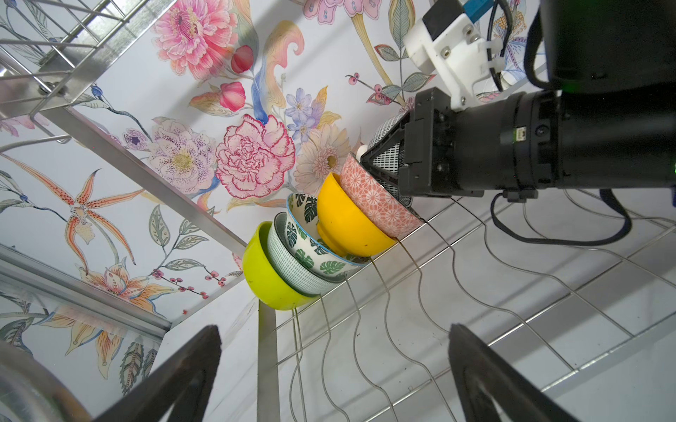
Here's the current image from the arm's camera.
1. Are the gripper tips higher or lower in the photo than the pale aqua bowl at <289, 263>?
Lower.
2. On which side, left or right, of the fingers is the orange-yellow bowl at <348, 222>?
Right.
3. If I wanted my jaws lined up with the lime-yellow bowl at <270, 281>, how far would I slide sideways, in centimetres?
6.6 cm to the left.
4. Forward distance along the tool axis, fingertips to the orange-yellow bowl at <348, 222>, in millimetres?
Approximately 149 mm.
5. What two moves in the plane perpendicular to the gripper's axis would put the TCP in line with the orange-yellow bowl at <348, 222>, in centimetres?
1.6 cm to the right and 3.6 cm down.
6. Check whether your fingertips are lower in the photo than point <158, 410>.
No.
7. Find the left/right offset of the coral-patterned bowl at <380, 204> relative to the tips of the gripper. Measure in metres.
0.048 m to the right.
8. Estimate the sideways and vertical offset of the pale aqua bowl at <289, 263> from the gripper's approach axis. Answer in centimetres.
4.5 cm to the left and 7.4 cm down.
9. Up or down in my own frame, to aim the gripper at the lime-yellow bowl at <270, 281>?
Down.
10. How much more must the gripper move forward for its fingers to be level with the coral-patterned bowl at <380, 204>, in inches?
Approximately 5.8 in.
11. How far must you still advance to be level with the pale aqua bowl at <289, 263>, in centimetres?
Approximately 13.7 cm.
